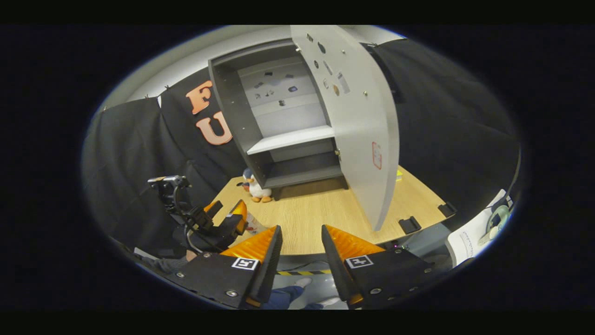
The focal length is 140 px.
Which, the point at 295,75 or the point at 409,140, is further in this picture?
the point at 409,140

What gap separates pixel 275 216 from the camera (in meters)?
0.613

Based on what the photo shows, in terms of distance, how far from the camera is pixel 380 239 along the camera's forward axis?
1.165 feet

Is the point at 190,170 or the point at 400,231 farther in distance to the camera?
the point at 190,170

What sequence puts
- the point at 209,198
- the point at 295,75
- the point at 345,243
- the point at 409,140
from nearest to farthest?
the point at 345,243 → the point at 295,75 → the point at 409,140 → the point at 209,198

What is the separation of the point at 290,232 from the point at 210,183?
106.6 centimetres

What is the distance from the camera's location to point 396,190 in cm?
51.5

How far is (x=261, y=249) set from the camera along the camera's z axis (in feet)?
0.326

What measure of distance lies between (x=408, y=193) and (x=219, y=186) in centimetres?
148.6

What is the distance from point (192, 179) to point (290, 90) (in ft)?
3.885

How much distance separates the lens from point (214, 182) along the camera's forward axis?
46.63 inches

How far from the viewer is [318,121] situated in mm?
822

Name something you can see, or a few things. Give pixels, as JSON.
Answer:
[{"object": "door", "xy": [358, 130]}]

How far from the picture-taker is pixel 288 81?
647mm

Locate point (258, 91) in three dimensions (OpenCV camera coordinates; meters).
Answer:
(-0.243, -0.614, 0.677)

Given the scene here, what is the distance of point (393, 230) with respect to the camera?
363mm

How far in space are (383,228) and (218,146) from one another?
1281 mm

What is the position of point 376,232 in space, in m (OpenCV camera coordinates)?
(0.271, 0.209, 0.390)
